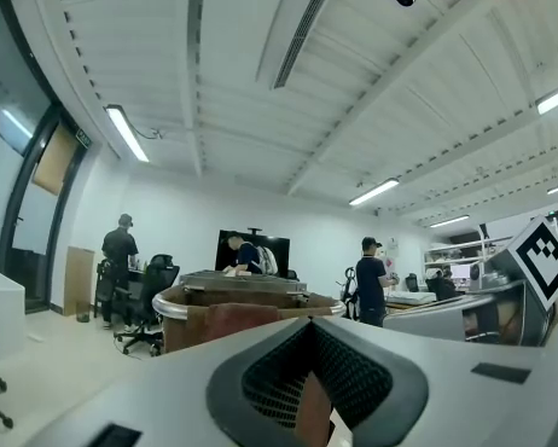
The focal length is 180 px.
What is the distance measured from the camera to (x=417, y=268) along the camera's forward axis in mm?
4723

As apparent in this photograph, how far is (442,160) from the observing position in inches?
85.38

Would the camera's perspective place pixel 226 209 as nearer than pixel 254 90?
No

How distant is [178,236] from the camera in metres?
3.247

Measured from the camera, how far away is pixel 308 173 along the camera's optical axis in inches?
120.08

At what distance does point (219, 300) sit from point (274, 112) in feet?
7.386

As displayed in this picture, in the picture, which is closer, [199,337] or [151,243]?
[199,337]

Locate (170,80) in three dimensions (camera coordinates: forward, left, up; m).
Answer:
(1.672, 1.292, 1.593)

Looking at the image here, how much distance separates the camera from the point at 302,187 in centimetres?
406.8

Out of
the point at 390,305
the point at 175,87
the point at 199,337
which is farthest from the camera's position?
the point at 390,305

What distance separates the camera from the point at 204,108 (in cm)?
209.4

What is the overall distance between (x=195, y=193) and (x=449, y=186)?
18.040 feet

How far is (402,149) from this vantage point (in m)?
2.325

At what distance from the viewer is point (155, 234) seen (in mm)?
3118

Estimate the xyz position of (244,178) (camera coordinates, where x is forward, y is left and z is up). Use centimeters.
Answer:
(384.3, 74.0, 95.3)

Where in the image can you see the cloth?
(244, 318)

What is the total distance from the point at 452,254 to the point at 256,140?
6405 millimetres

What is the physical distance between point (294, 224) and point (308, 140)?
6.116ft
